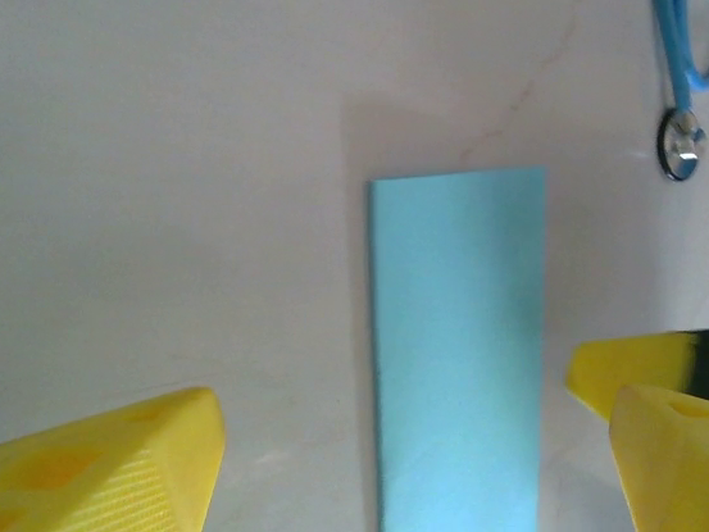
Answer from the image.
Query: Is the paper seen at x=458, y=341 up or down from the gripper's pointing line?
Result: Move down.
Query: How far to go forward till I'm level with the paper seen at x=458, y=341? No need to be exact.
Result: Around 3 inches forward.
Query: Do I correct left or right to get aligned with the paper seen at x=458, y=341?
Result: Looks like right.
